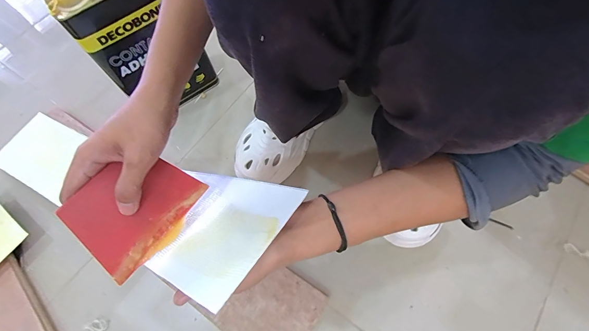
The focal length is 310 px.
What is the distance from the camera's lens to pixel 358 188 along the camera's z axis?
29.4cm

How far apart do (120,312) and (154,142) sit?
0.351 m

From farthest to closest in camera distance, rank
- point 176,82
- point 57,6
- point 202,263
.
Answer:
point 57,6 → point 176,82 → point 202,263

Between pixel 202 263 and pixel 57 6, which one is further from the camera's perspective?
pixel 57 6

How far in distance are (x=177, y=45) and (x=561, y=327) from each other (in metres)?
0.590

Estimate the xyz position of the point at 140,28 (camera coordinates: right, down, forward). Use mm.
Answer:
(-235, -209, 475)

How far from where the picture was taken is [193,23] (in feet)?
1.019

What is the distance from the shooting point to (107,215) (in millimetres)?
274

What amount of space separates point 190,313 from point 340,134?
386 mm

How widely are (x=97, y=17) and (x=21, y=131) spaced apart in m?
0.363

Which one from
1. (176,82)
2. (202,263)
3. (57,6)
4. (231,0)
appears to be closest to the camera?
(231,0)

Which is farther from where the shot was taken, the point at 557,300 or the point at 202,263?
the point at 557,300

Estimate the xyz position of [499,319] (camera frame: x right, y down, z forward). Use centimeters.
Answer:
(28.3, 21.2, 43.3)

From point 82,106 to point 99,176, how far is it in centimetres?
49.1

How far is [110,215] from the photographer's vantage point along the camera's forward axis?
27.5 centimetres

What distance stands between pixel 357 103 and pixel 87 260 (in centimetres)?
55.5

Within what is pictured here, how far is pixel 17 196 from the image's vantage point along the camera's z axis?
0.573 m

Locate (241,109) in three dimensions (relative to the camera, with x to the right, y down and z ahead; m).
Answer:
(-0.105, -0.112, 0.623)

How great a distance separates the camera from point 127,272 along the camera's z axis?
0.280m

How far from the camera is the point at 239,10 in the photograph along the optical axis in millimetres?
183

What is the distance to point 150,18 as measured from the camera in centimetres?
47.3

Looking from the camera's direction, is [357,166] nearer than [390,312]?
No

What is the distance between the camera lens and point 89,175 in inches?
10.50
